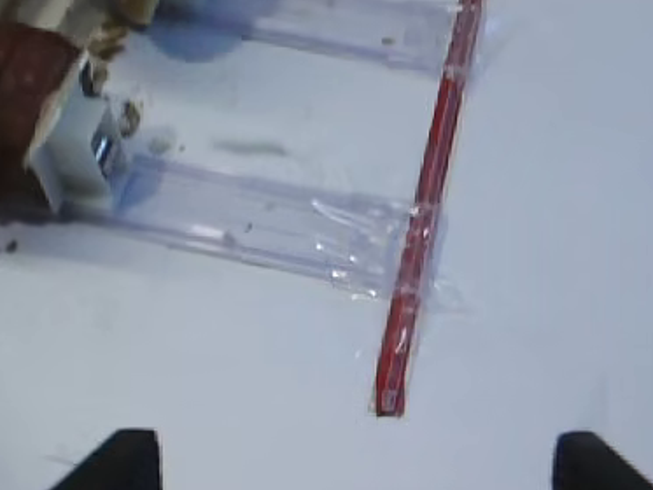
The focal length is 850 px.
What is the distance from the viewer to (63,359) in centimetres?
30.3

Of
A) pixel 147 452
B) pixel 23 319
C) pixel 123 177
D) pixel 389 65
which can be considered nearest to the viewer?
pixel 147 452

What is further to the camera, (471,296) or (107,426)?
(471,296)

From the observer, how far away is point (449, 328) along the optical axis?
310mm

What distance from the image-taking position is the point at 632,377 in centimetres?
30.0

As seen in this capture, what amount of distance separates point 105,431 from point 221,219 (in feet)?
0.297

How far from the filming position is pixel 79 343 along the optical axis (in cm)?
30.6

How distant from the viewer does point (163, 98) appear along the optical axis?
362mm

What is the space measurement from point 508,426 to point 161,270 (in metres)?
0.138

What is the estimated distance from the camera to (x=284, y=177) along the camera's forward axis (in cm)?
34.3

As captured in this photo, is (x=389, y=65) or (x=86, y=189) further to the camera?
(x=389, y=65)

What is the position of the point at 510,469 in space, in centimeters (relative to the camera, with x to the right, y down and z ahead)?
(6.2, 7.5, 28.3)

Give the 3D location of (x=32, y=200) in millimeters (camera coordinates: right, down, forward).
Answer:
(-104, -16, 309)

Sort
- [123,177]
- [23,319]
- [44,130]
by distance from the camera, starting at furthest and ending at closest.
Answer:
[123,177]
[23,319]
[44,130]

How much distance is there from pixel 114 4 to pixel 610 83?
8.23 inches

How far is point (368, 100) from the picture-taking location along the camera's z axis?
1.192 feet

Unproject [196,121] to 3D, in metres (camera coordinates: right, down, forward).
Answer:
(-0.053, -0.051, 0.357)

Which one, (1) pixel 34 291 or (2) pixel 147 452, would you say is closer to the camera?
(2) pixel 147 452

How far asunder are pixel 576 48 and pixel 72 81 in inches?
8.53

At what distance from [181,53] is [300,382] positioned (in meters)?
0.161

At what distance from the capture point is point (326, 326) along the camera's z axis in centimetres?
31.0

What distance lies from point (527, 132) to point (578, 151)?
0.022 metres

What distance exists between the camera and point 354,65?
0.373m
